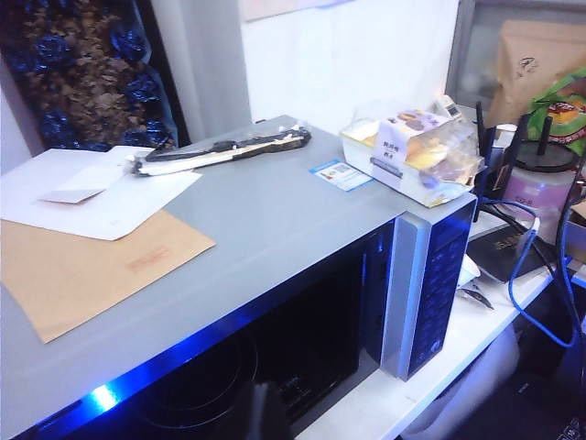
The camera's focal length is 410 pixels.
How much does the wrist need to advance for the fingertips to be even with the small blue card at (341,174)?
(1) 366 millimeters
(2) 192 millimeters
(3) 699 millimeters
1
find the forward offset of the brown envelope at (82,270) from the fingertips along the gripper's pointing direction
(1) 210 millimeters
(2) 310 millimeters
1
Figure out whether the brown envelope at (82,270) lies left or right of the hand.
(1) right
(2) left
2
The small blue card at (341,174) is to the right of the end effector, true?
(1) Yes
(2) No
1
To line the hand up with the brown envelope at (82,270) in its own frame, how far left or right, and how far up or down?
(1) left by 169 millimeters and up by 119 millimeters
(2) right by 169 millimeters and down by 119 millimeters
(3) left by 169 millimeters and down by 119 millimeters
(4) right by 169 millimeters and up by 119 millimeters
3
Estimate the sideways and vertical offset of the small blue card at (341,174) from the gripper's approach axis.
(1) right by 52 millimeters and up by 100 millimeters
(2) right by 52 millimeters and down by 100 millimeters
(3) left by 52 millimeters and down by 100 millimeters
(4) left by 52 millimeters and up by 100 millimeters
2
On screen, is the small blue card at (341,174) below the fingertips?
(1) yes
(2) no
2
